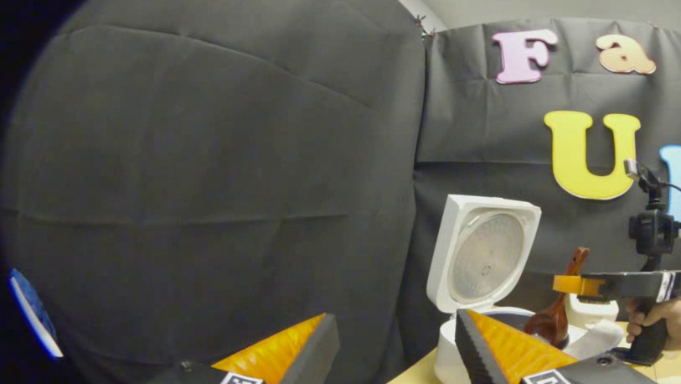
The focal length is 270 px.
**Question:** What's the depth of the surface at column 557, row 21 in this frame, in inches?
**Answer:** 25.7 inches

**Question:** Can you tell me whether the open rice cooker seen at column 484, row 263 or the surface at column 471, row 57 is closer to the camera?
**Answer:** The open rice cooker seen at column 484, row 263

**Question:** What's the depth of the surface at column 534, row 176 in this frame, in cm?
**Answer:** 72.3 centimetres

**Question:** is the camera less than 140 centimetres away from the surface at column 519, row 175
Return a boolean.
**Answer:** True

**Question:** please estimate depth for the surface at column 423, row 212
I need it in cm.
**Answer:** 102.8 centimetres

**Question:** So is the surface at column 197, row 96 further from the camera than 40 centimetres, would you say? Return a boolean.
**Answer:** True

